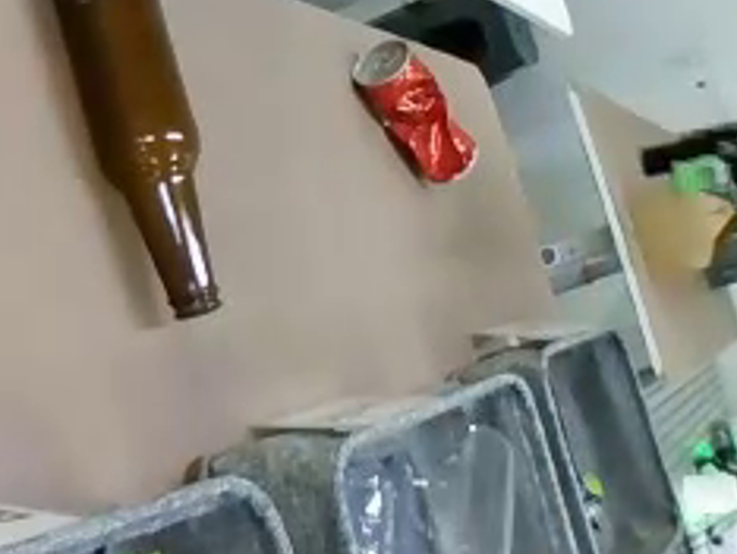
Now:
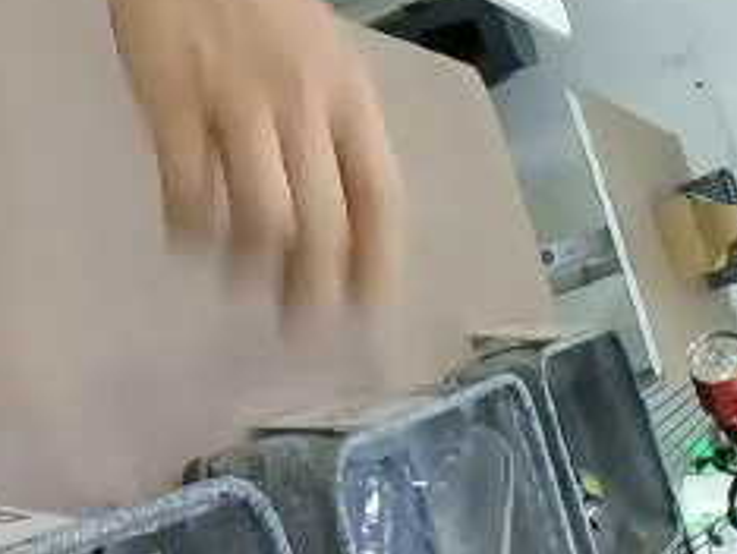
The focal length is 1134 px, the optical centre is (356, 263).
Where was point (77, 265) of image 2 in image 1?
[78, 264]
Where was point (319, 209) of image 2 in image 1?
moved
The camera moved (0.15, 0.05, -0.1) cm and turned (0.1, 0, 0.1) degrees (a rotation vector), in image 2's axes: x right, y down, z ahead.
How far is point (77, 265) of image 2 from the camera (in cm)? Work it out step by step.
Match in image 1: (78, 264)
Lens distortion: small
Corrected for the turn = (78, 264) rotated by (-0.1, 0, -0.1) degrees = (78, 266)
Parallax in x = 78 - 77 = 1 px, too small to triangulate
Estimated depth: about 54.3 cm
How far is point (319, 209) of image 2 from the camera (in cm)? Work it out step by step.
Match in image 1: it moved, so can't triangulate
Estimated depth: about 38.6 cm
